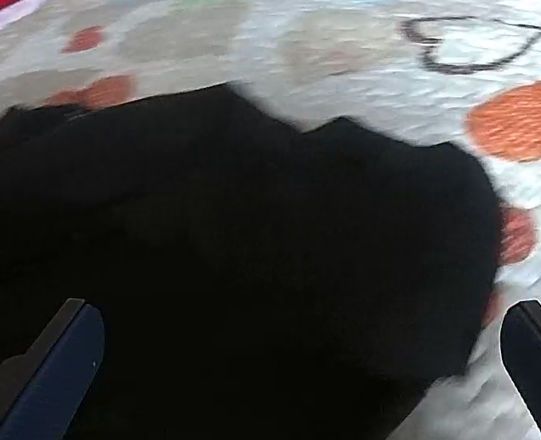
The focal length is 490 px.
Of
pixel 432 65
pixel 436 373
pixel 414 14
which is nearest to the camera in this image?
pixel 436 373

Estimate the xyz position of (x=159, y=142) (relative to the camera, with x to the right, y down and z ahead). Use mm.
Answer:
(-50, -34, 215)

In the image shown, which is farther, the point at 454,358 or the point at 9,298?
the point at 9,298

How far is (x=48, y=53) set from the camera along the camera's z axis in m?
0.461

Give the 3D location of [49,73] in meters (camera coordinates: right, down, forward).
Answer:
(-0.216, -0.136, 0.428)

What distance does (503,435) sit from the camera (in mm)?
157

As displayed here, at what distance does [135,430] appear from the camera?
164 millimetres

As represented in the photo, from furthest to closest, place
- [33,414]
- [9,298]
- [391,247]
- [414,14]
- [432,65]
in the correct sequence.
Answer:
1. [414,14]
2. [432,65]
3. [9,298]
4. [391,247]
5. [33,414]

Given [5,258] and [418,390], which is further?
[5,258]

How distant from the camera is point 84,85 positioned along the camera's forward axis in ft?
1.310

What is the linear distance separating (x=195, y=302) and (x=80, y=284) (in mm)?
62

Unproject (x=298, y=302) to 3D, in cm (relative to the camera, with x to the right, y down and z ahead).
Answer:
(1.0, 3.0, 17.8)

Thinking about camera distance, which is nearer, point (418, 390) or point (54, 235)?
point (418, 390)

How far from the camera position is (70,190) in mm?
223

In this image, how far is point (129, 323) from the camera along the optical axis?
19.5cm

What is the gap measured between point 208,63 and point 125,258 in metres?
0.226

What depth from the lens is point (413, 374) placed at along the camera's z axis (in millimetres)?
158

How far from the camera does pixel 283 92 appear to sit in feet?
1.101

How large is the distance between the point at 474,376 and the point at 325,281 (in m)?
0.072

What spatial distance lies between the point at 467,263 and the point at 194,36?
1.104 feet

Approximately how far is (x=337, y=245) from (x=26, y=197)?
0.155 meters

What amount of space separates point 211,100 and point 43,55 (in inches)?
13.82

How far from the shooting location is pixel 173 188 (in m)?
0.211
